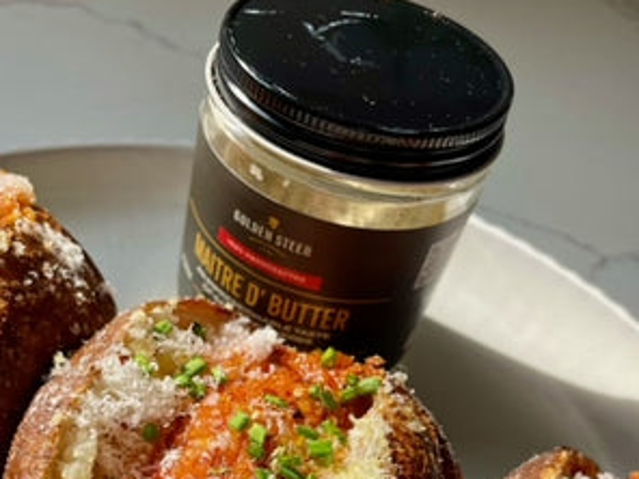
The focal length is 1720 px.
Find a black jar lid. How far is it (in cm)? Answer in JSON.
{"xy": [363, 80], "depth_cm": 38.9}
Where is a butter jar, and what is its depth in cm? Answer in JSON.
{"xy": [340, 160], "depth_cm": 38.5}
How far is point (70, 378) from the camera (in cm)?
37.5
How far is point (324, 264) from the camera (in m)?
0.41
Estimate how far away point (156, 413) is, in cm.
37.4
